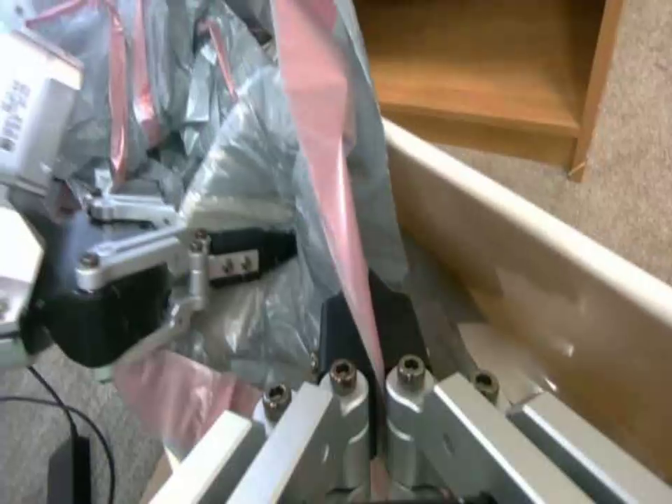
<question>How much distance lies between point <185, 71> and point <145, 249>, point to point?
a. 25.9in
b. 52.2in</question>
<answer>a.</answer>
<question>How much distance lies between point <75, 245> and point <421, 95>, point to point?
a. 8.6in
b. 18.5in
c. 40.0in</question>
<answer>b.</answer>
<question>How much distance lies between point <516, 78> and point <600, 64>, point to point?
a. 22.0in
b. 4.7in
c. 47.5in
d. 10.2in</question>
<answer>b.</answer>
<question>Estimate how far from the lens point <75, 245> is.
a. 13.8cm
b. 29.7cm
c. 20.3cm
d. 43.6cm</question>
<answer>a.</answer>
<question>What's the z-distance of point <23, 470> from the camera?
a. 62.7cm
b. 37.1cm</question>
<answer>a.</answer>
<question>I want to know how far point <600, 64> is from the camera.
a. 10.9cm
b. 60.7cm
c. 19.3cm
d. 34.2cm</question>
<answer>d.</answer>
